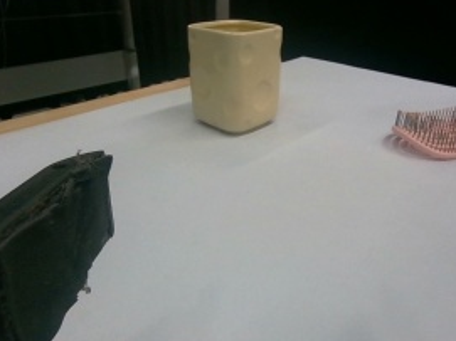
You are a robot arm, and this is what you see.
In this picture, how far from the camera is the pink hairbrush? Answer in m. Number only. 0.396
I want to know how far the cup is from the camera. Answer in m. Number only. 0.354
Teleop here, how wide is the cup so I can set the jaws? Answer in m. Number only. 0.098
